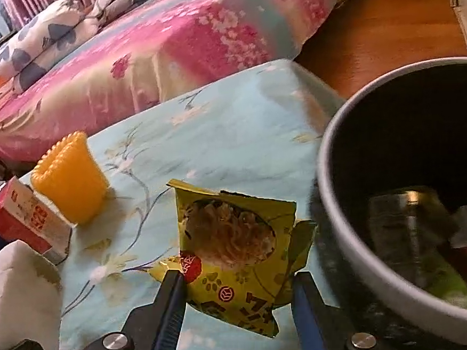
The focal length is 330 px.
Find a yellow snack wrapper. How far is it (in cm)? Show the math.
Pixel: (242, 248)
Edges: (217, 318), (244, 195)
Size in pixels = sqrt((244 - 217)^2 + (318 - 195)^2) = 126 px
Physical size: about 4.6 cm
Distance = focal length * physical size / size in pixels = 330 * 4.6 / 126 = 12.0 cm
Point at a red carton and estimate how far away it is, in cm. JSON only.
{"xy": [16, 217], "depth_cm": 22.3}
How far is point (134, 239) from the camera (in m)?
0.234
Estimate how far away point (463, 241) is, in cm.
18.1
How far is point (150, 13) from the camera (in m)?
1.076
